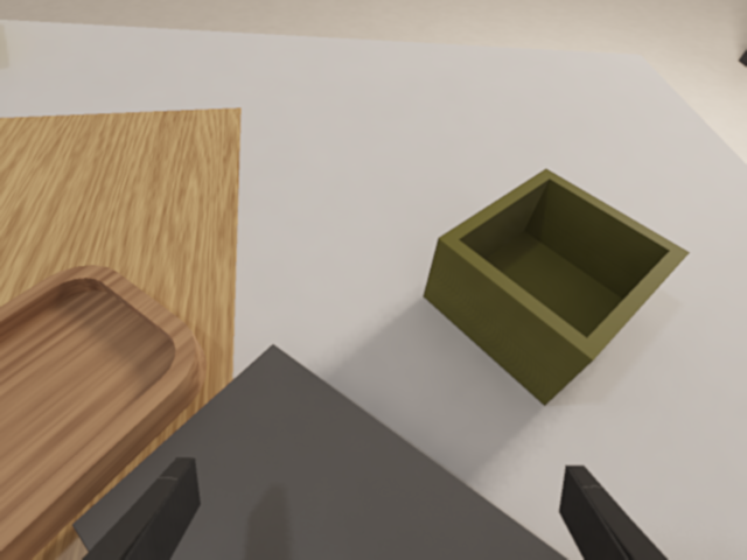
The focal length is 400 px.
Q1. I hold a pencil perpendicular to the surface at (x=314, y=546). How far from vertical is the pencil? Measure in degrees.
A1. 10

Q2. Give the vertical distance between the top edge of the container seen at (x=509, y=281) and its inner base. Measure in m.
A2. 0.035

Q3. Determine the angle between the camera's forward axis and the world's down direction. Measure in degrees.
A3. 38

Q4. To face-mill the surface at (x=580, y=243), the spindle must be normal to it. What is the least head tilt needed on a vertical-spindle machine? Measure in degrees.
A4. 90

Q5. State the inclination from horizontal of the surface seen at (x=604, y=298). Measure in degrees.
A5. 0

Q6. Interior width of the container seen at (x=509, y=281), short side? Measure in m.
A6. 0.059

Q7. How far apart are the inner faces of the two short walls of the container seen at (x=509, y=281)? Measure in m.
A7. 0.066

